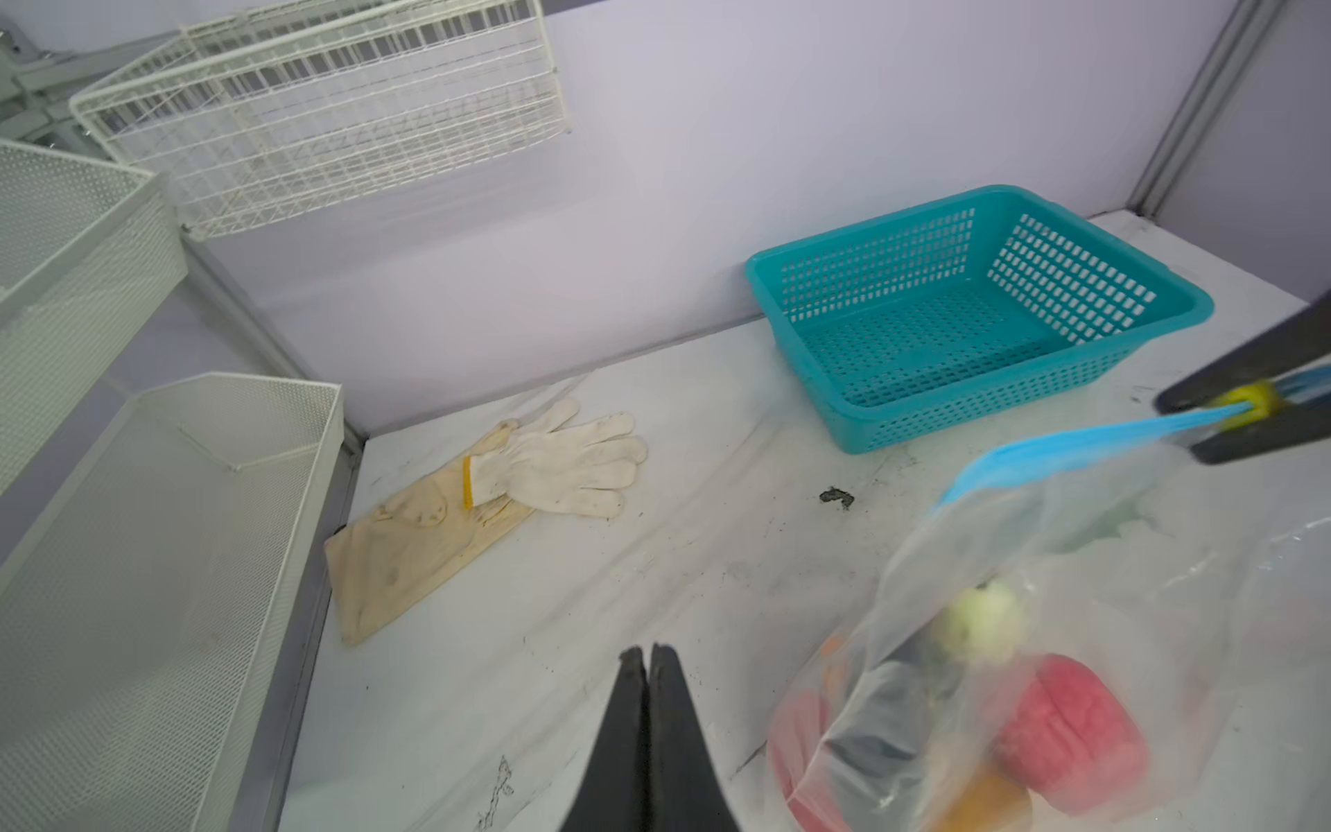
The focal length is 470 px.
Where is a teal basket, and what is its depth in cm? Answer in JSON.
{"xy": [950, 310], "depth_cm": 59.5}
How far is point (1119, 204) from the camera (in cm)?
68.9
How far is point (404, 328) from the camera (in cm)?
57.7
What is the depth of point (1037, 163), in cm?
61.4
